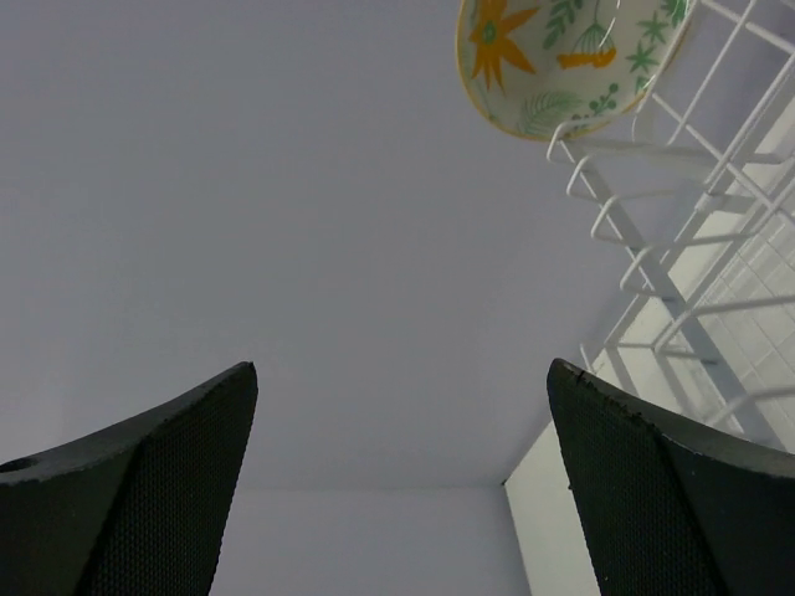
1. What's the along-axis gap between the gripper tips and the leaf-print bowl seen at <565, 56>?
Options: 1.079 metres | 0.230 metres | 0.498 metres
0.230 metres
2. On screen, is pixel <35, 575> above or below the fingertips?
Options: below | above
below
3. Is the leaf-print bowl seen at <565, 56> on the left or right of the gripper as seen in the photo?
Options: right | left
right
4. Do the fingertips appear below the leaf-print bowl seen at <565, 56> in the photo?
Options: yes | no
yes
